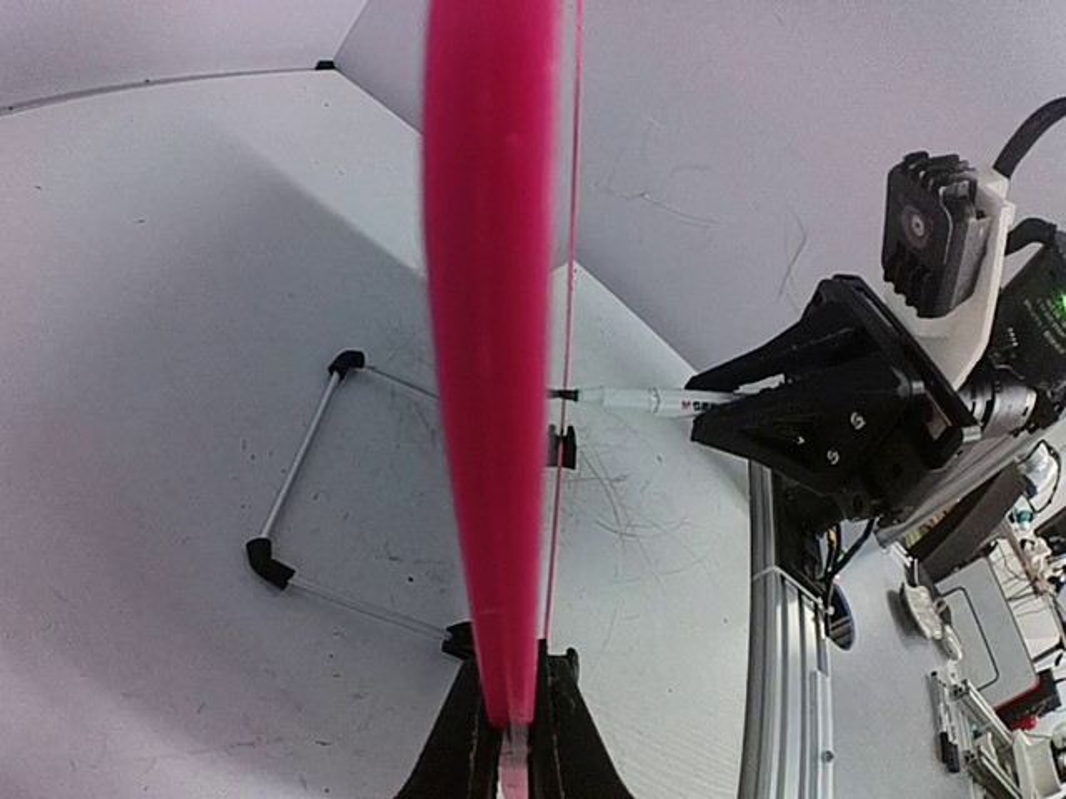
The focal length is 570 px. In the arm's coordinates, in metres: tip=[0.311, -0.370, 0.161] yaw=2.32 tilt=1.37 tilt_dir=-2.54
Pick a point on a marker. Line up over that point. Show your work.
Marker: at (672, 403)
Where the gripper would land: (297, 772)
Error right in the picture ≈ 0.059 m
Error up in the picture ≈ 0.104 m
Picture right, in the arm's axes = (cos(yaw), sin(yaw)) = (cos(2.32), sin(2.32)) = (-0.681, 0.732)
Picture up, in the arm's axes = (-sin(yaw), cos(yaw)) = (-0.732, -0.681)
Move = error right * picture right + error up * picture up = 0.059 * (-0.681, 0.732) + 0.104 * (-0.732, -0.681) = (-0.116, -0.028) m
Target = tip + move = (0.311, -0.370) + (-0.116, -0.028) = (0.195, -0.398) m
Distance to move = sqrt((-0.116)^2 + (-0.028)^2) = 0.119 m
Lined up before the move (within 0.02 m)? 0.119 >= 0.02, so no
